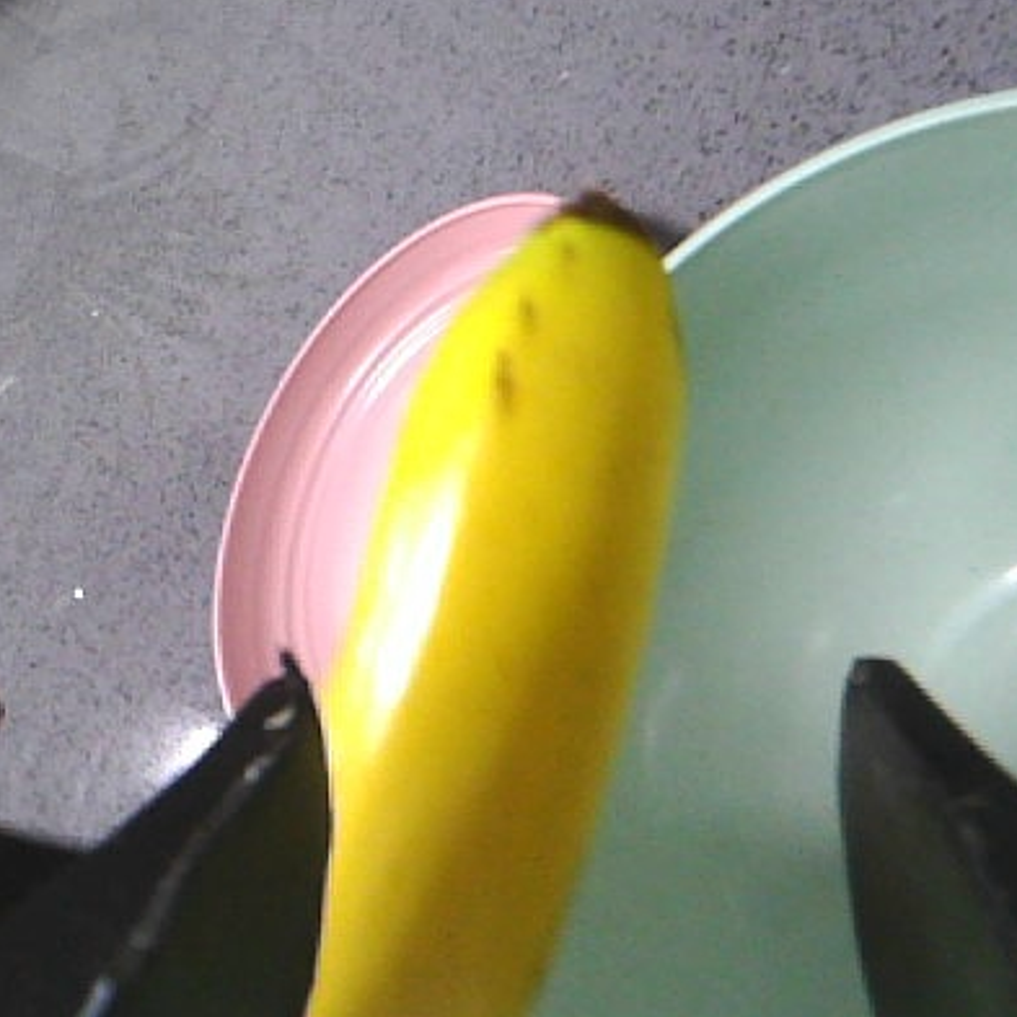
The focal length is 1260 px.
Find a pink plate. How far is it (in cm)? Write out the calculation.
Position in the image: (322, 451)
Opposite edges: (223, 693), (457, 211)
Size in pixels = √((457 − 223)² + (693 − 211)²) = 536 px
Real size ≈ 17.8 cm
Depth = focal length × real size / size in pixels = 1260 × 17.8 / 536 = 41.8 cm
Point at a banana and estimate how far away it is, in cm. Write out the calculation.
Position in the image: (477, 697)
Opposite edges: (357, 600), (630, 679)
Size in pixels = √((630 − 357)² + (679 − 600)²) = 284 px
Real size ≈ 3.3 cm
Depth = focal length × real size / size in pixels = 1260 × 3.3 / 284 = 14.6 cm
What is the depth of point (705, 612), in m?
0.27
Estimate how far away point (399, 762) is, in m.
0.14
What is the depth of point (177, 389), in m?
0.57
